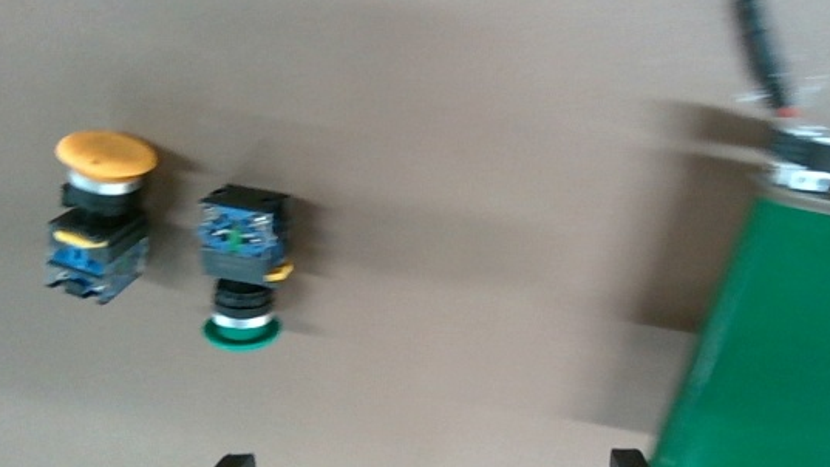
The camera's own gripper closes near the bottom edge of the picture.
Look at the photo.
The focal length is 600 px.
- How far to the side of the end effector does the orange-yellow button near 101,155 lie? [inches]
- Left: 6.2 inches
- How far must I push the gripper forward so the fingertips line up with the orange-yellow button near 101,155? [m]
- 0.112 meters
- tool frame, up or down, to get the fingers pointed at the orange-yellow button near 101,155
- Up
